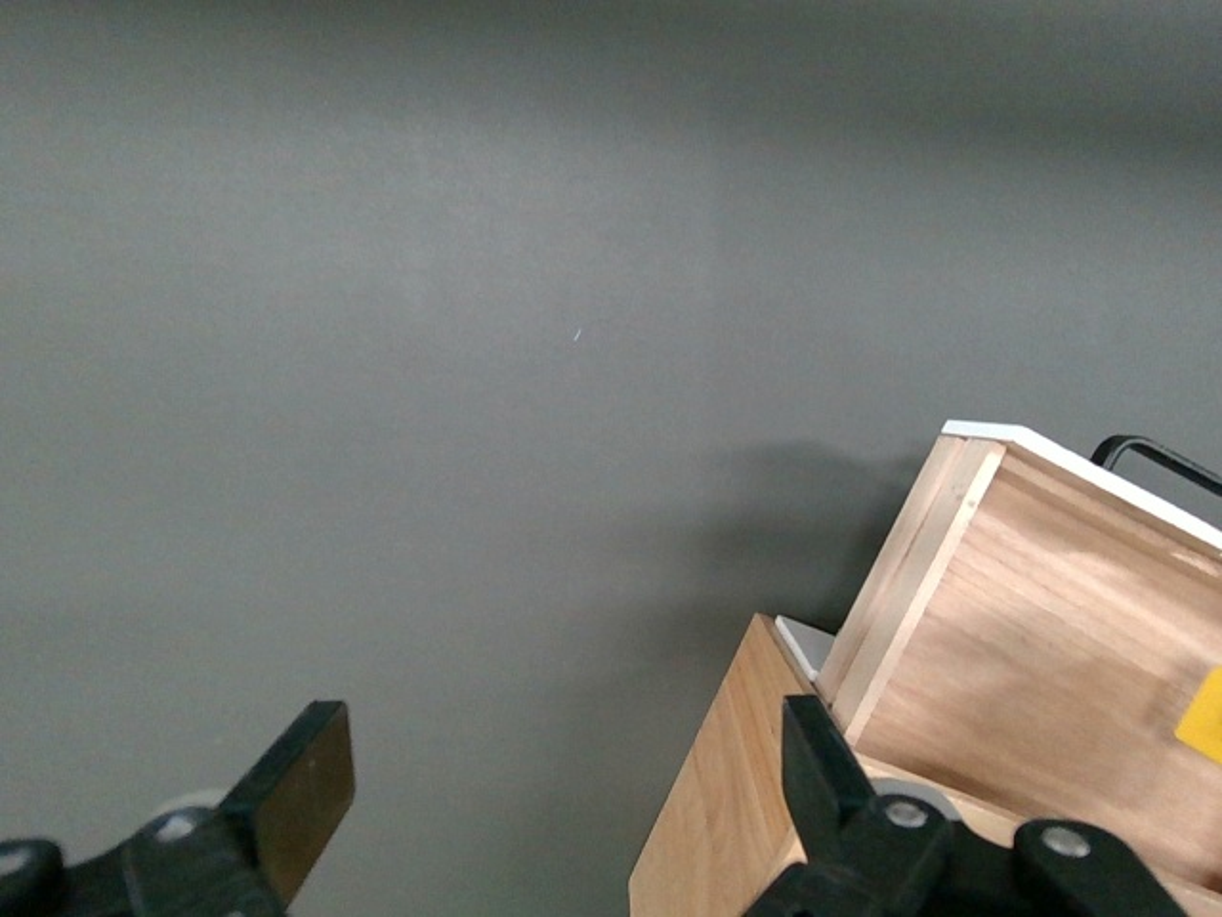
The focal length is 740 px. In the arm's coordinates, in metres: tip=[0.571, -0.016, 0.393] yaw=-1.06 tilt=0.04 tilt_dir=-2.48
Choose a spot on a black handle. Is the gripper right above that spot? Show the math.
Black handle: at (1114, 447)
Where the gripper would land: (600, 479)
Error right in the picture ≈ 0.297 m
Error up in the picture ≈ 0.032 m
Picture right, in the arm's axes = (cos(yaw), sin(yaw)) = (cos(-1.06), sin(-1.06)) = (0.489, -0.872)
Picture up, in the arm's axes = (-sin(yaw), cos(yaw)) = (0.872, 0.489)
Move = error right · picture right + error up · picture up = 0.297 · (0.489, -0.872) + 0.032 · (0.872, 0.489) = (0.173, -0.243) m
Target = tip + move = (0.571, -0.016) + (0.173, -0.243) = (0.744, -0.259) m
Length of the move = √(0.173² + (-0.243)²) = 0.298 m
Lined up (within 0.02 m)? 0.298 ≥ 0.02, so no
